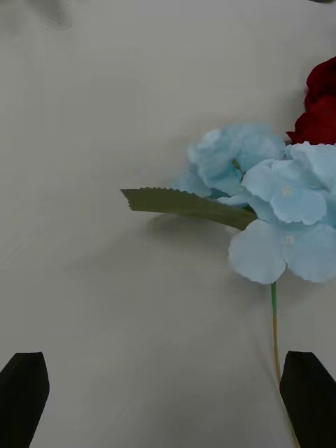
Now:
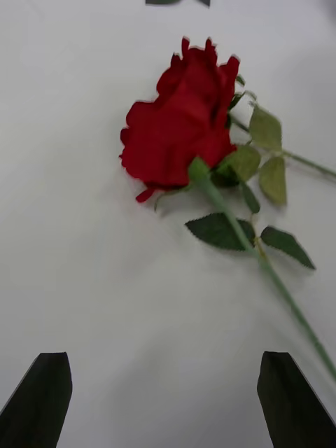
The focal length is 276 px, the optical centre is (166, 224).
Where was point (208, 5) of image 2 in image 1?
out of view
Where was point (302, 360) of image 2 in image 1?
out of view
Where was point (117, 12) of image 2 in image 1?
[284, 4]
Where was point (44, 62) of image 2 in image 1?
[229, 42]
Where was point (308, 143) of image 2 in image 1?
out of view
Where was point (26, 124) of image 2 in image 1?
[215, 92]
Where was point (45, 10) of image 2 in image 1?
out of view
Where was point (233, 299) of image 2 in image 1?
out of view
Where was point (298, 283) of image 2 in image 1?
out of view
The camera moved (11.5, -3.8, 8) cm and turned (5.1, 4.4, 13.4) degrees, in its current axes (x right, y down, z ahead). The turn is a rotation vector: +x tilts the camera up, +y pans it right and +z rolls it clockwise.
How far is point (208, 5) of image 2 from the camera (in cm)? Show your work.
In image 1: out of view, so can't triangulate
Estimated depth ≈ 36.4 cm
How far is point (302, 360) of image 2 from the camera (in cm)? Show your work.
In image 1: out of view, so can't triangulate
Estimated depth ≈ 21.3 cm
